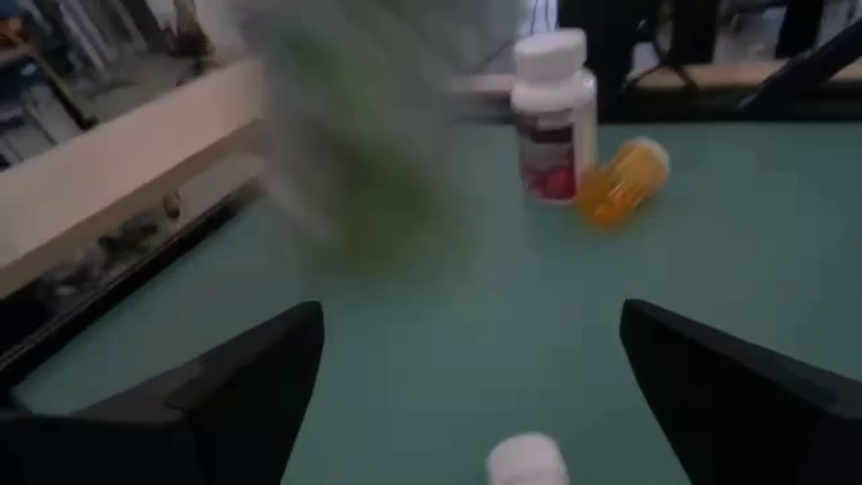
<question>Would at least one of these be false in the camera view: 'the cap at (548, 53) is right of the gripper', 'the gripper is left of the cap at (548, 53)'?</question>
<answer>no</answer>
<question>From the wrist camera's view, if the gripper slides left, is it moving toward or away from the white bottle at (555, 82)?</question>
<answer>away from</answer>
